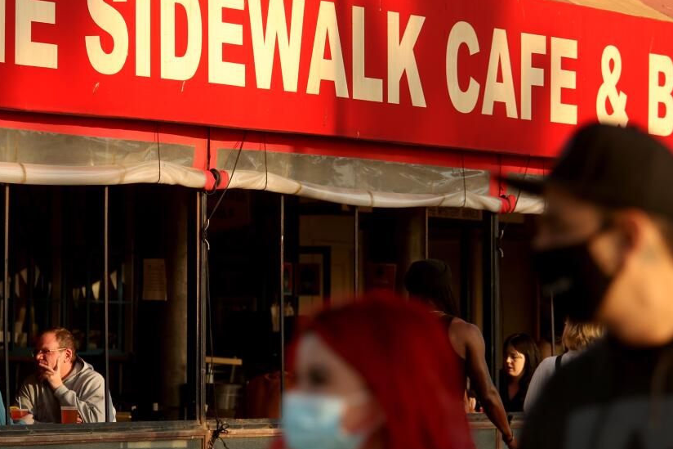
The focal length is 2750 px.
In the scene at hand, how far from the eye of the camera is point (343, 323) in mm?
4991

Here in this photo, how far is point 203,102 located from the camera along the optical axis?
51.9 feet

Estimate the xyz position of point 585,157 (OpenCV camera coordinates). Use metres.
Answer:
(0.40, -0.11, 4.38)

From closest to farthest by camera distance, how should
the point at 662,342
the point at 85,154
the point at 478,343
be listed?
the point at 662,342 → the point at 478,343 → the point at 85,154

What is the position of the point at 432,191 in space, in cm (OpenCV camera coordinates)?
(61, -21, 1759)

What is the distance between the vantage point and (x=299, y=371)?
5.09m

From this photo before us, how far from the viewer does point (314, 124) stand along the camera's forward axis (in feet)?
54.4

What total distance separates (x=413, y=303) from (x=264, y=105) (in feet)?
36.2

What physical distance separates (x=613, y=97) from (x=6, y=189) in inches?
239

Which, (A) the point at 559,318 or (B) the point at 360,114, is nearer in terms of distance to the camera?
(B) the point at 360,114

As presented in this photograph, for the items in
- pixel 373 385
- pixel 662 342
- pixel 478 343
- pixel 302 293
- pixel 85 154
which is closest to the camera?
pixel 662 342

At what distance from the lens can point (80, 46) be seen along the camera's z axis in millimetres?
15057

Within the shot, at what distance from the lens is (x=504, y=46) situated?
1838 cm

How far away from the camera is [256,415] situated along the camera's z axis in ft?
55.6

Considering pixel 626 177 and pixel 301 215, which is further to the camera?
pixel 301 215

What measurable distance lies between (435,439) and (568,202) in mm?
738

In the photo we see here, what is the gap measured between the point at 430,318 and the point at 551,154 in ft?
45.5

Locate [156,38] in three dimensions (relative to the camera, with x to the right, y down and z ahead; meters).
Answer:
(-1.02, -1.05, 15.56)

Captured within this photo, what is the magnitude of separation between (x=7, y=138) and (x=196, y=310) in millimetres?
1687

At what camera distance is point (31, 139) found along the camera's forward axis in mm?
14814

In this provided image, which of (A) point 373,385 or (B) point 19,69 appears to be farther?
(B) point 19,69

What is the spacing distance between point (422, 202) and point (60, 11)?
330cm

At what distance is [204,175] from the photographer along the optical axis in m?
15.6
